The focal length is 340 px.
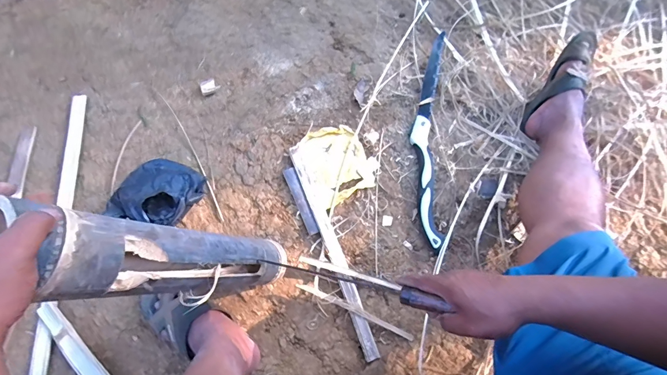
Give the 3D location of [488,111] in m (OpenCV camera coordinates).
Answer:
(0.402, -0.198, 0.870)

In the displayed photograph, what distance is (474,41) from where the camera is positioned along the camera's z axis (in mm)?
963

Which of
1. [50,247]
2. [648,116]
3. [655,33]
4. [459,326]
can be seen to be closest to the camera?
[50,247]

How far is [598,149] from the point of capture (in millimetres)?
807

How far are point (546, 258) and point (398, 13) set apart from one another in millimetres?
825

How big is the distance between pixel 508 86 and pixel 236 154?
0.72 meters

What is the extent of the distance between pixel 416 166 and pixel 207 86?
0.57 metres

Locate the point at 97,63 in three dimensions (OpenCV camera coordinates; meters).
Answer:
(-0.637, -0.336, 0.908)

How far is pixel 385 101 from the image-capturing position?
0.89 meters

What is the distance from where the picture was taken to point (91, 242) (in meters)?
0.33

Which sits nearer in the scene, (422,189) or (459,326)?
(459,326)

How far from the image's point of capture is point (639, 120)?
0.81 m

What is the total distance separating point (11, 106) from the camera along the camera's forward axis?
85.4 cm

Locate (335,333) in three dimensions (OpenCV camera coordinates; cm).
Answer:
(0.4, 29.9, 69.1)

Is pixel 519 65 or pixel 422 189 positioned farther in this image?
pixel 519 65

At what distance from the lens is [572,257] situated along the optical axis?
0.49 metres

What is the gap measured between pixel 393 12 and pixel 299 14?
286mm

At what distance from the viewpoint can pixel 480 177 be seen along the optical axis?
806mm

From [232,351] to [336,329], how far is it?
0.713 feet

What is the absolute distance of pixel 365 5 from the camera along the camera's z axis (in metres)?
1.04

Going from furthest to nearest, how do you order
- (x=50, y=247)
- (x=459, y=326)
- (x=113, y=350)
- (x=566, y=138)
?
(x=566, y=138) → (x=113, y=350) → (x=459, y=326) → (x=50, y=247)

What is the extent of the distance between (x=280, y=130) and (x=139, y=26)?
1.773 ft

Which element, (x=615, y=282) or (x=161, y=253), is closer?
(x=615, y=282)
